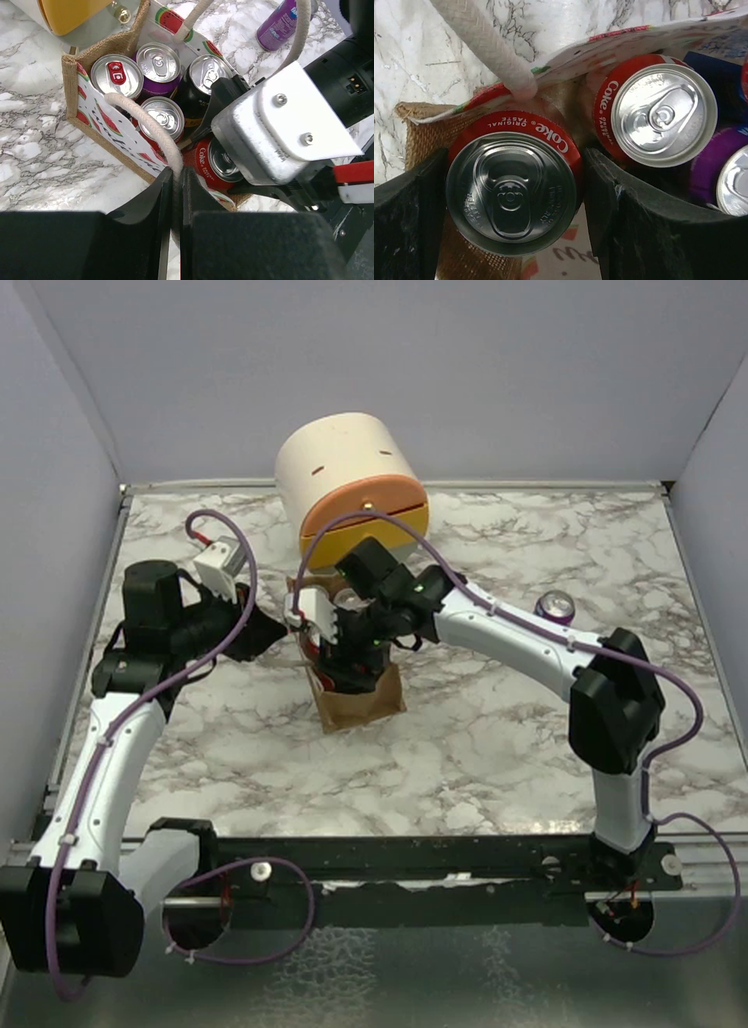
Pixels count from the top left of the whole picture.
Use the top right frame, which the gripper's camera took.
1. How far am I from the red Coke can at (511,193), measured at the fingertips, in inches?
I'd put it at 1.4 inches.
